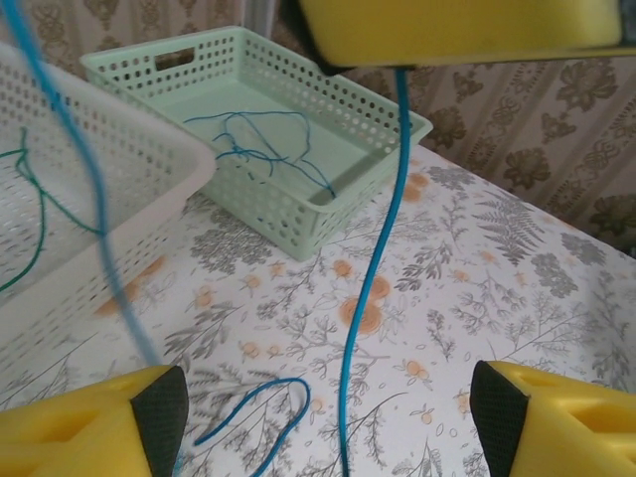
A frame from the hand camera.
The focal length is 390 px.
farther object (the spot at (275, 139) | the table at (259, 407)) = the spot at (275, 139)
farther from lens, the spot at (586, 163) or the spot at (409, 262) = the spot at (586, 163)
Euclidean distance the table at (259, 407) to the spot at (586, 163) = 0.546 m
